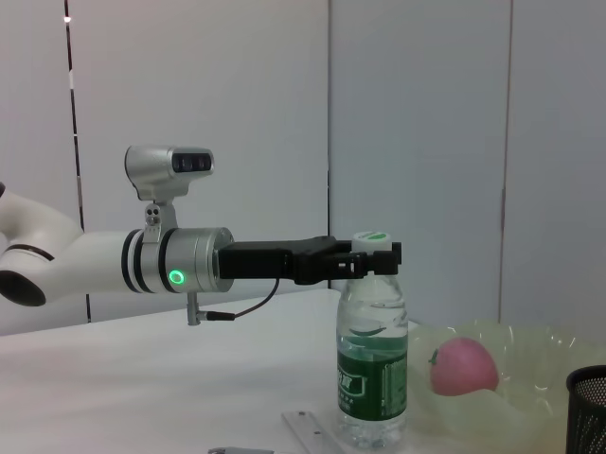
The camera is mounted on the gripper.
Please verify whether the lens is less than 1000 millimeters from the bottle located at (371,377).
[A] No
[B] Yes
[B] Yes
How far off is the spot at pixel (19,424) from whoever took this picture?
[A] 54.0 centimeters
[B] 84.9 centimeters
[A] 54.0 centimeters
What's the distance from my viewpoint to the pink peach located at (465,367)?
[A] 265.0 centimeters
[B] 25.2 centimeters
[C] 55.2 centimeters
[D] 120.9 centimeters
[C] 55.2 centimeters
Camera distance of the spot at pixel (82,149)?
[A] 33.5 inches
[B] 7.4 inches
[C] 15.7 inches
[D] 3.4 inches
[A] 33.5 inches
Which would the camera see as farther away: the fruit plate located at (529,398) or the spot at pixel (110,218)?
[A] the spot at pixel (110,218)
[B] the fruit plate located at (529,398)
[A] the spot at pixel (110,218)
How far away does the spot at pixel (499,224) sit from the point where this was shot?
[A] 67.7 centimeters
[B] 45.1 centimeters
[A] 67.7 centimeters
